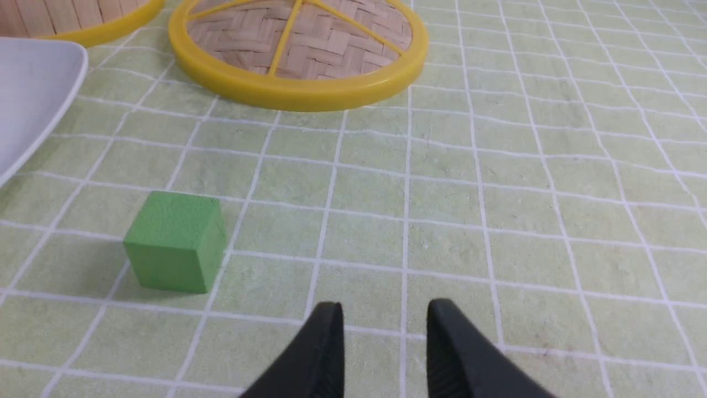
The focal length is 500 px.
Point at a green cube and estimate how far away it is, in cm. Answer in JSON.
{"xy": [177, 241], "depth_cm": 23.0}
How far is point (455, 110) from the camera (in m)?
0.39
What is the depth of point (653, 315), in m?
0.26
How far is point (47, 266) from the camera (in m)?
0.26
